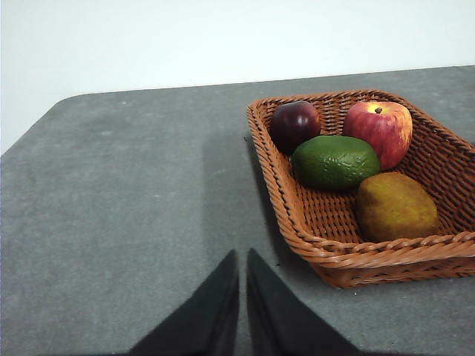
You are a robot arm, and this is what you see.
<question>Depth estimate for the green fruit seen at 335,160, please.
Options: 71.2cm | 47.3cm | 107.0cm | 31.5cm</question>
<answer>31.5cm</answer>
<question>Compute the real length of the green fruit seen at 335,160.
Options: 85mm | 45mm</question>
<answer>85mm</answer>
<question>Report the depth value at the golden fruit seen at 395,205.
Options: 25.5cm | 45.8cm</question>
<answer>25.5cm</answer>
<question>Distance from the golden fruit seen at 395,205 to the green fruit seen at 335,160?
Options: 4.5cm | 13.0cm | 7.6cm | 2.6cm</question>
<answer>7.6cm</answer>
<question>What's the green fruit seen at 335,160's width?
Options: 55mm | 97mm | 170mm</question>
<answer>55mm</answer>
